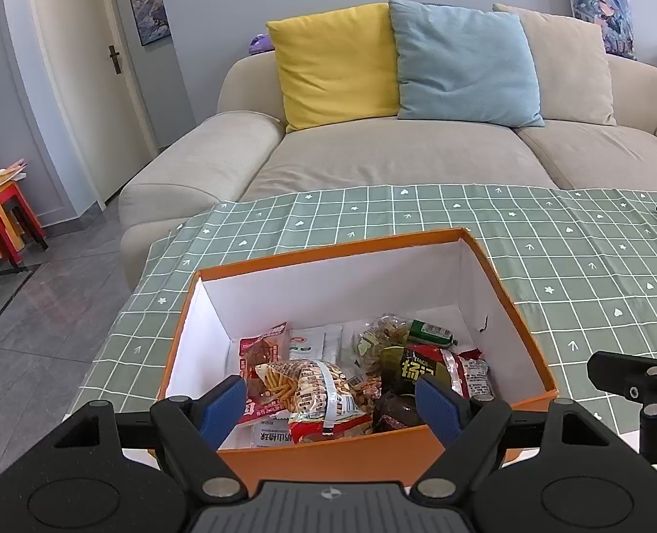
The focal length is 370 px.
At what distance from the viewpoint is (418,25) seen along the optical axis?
0.895 m

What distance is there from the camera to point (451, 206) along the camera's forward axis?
62.7 centimetres

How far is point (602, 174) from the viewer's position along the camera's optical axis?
660 mm

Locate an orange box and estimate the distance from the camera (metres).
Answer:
[368,452], 0.216 metres

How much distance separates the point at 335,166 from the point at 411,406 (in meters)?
0.618

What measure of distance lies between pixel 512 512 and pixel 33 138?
244.3cm

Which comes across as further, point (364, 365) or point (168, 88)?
point (168, 88)

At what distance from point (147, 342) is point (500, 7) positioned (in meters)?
1.373

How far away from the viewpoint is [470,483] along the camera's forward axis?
0.190 ft

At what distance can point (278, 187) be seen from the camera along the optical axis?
0.785m

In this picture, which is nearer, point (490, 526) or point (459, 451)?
point (490, 526)

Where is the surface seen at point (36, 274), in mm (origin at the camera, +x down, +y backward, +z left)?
(10, -1620, 1680)

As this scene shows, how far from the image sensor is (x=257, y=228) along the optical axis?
2.155ft

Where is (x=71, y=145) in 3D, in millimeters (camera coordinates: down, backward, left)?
(-771, -1750, 1561)

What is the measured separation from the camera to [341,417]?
0.280 m

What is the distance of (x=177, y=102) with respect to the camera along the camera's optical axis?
7.896 ft

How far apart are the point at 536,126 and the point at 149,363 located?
1.111 meters

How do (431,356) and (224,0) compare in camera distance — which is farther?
(224,0)

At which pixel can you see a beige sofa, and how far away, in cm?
(402, 163), 77.0 cm
